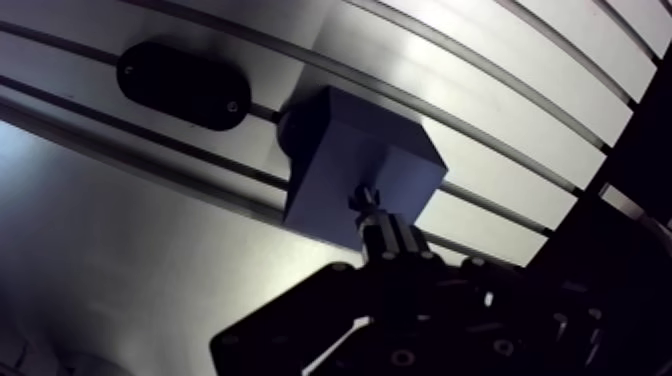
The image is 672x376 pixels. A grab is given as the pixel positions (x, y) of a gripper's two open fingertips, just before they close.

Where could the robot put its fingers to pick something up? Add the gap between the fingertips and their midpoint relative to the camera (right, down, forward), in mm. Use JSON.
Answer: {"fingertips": [[167, 135], [191, 22]], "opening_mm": 88, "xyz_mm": [-102, -79, 252]}

